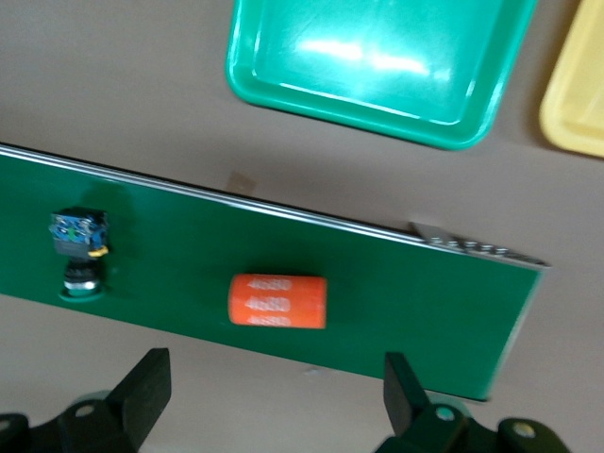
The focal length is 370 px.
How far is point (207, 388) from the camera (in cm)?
47.9
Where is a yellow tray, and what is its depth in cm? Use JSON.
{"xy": [573, 101], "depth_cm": 34.2}
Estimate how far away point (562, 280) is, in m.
0.398
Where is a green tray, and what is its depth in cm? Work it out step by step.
Location: (410, 70)
Opposite edges: (226, 74), (509, 74)
Size in the image = 509 - 226 = 283 px
Physical size ≈ 25.4 cm
Depth = focal length × physical size / size in the image = 370 × 25.4 / 283 = 33.2 cm
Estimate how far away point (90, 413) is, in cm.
10.4
